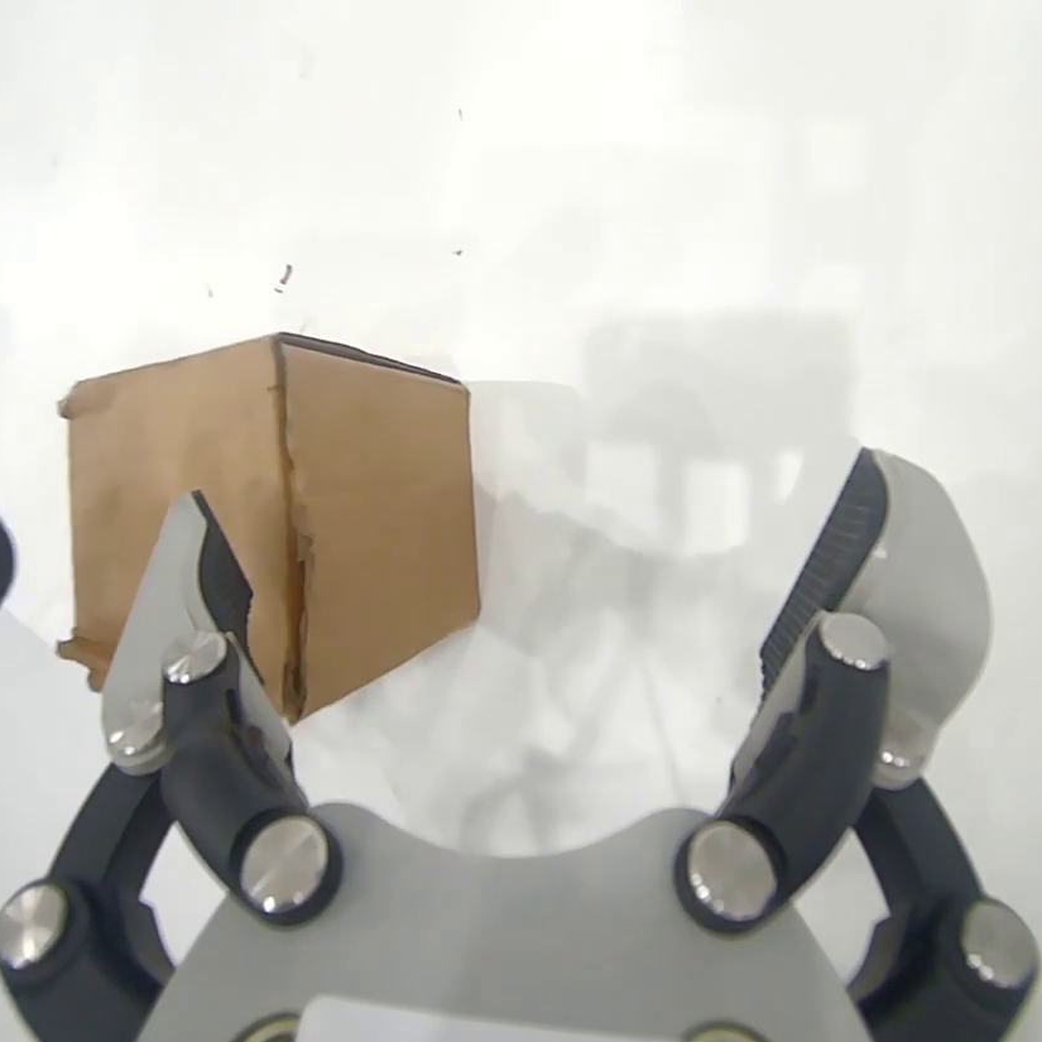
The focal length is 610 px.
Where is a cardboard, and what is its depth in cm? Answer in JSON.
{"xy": [326, 459], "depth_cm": 13.8}
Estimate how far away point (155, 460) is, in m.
0.14
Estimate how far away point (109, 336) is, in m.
0.27
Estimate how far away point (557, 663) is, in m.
0.19
